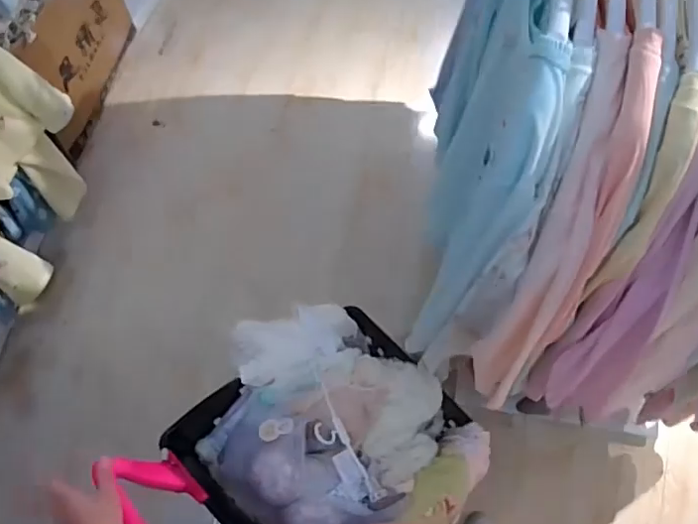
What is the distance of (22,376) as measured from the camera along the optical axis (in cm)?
153.5

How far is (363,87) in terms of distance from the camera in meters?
1.957

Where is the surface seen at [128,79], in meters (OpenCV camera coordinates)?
(-0.740, -0.643, 1.942)

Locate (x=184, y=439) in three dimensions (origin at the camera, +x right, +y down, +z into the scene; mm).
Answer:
(-287, 306, 1007)

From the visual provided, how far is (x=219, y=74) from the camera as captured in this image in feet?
6.530

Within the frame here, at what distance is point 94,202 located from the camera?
1.717m

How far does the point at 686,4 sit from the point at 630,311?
382mm

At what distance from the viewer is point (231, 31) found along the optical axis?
6.893 ft

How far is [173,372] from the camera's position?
1546mm

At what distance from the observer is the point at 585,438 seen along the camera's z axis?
1443mm

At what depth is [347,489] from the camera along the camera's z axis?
954mm

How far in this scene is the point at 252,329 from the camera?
109.1 centimetres

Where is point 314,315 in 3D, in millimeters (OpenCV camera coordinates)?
(-63, 98, 1123)
